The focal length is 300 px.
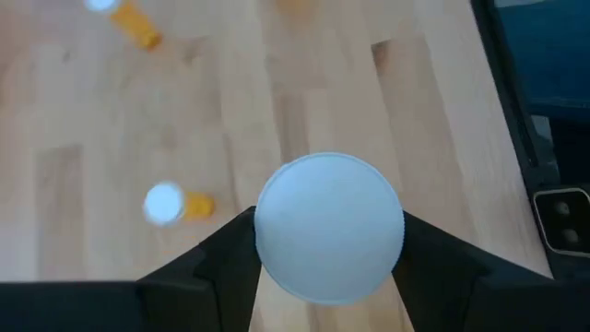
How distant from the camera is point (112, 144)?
0.274m

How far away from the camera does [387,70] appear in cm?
25.4

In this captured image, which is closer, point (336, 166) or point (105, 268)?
point (336, 166)

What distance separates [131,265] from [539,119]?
14.05 inches

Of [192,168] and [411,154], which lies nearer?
[411,154]

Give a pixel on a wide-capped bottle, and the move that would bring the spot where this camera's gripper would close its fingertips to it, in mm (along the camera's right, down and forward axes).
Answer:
[329, 229], offset (-1, -1, -22)

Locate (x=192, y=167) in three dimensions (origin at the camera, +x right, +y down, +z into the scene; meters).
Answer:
(-0.092, -0.001, 0.262)

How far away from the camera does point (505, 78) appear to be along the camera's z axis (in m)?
0.242

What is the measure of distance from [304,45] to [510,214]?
21.7cm

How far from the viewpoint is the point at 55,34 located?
299mm

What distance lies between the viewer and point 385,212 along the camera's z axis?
0.284 ft

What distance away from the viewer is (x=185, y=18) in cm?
28.4

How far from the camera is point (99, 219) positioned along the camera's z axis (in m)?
0.264

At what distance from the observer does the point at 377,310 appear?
226 mm

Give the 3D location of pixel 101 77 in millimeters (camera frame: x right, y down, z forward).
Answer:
(-189, -88, 286)

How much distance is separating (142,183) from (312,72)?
0.181 metres

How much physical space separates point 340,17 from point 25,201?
0.337 metres

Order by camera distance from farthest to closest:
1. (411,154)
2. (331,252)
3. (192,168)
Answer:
(192,168)
(411,154)
(331,252)
